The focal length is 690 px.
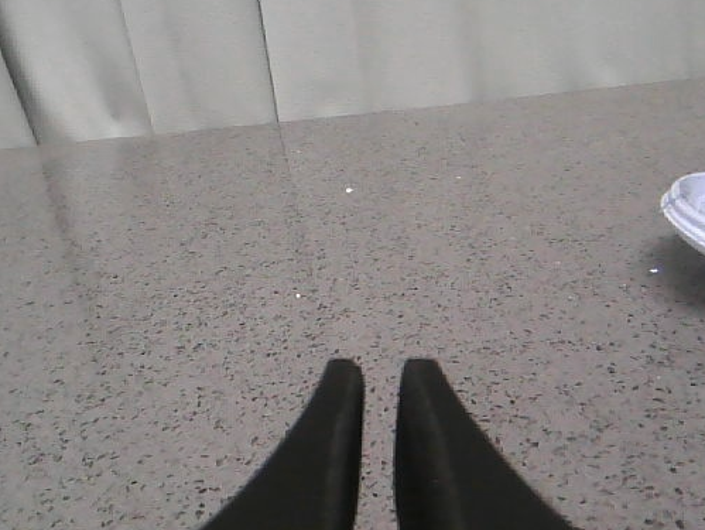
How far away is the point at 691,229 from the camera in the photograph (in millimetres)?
270

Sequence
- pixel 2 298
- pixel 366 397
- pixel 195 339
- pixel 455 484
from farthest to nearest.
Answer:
pixel 2 298, pixel 195 339, pixel 366 397, pixel 455 484

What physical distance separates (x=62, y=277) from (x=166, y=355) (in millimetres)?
125

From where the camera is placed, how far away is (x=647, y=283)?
1.007ft

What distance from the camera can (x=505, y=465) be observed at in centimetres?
8.4

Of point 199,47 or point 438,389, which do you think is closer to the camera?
point 438,389

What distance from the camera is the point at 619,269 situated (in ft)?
1.06

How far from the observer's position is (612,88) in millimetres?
600

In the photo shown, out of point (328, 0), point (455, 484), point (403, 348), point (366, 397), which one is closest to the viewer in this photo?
point (455, 484)

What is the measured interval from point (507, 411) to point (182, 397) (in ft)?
0.41

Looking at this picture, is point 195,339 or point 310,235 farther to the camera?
point 310,235

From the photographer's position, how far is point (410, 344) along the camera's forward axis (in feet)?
0.96

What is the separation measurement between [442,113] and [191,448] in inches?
16.49

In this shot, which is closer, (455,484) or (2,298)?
(455,484)

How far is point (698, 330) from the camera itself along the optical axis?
10.73 inches

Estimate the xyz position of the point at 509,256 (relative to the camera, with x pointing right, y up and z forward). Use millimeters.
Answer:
(79, 4, 349)

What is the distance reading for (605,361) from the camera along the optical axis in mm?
264

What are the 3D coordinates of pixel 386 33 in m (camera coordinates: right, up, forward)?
(0.030, 0.204, 0.599)

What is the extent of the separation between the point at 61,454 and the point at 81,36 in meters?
0.48

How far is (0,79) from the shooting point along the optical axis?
0.64 m

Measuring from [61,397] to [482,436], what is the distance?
249 mm

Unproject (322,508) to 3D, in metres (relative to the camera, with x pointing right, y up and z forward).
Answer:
(-0.003, -0.025, 0.074)

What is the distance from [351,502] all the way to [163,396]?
8.81 inches
